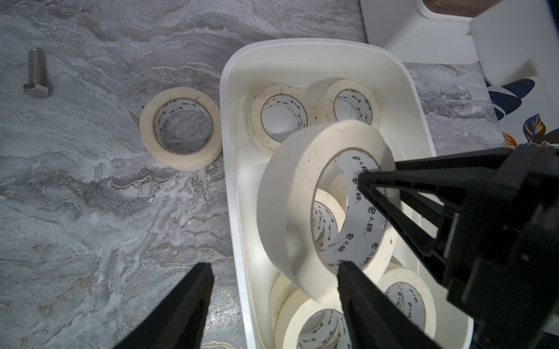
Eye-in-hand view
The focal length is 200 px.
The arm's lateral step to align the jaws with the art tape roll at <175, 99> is 5.7 inches left.
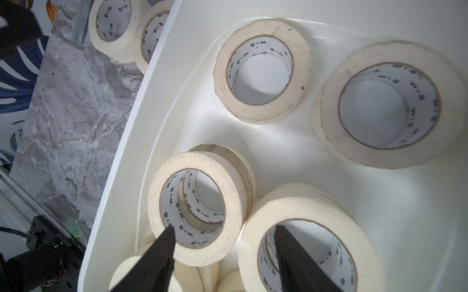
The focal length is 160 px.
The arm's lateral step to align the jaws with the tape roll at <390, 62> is 6.5 inches right.
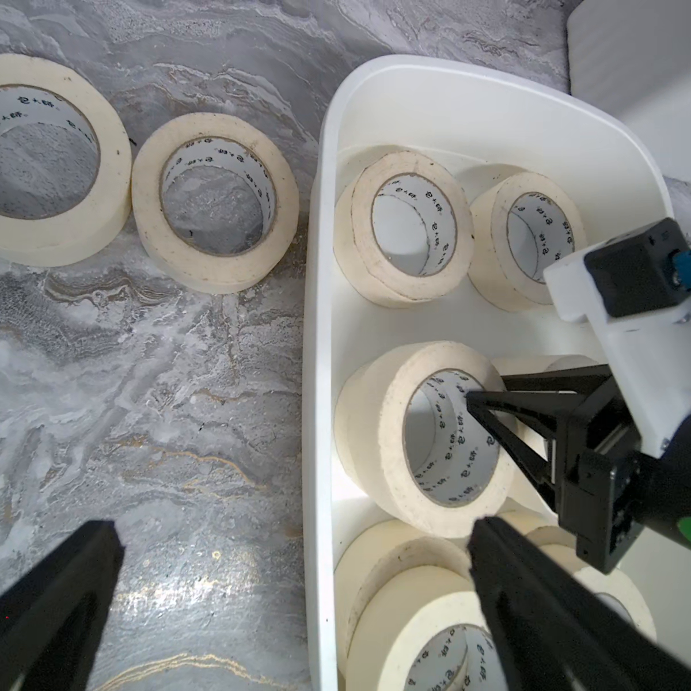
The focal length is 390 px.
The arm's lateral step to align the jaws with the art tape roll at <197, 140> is 2.6 inches left.
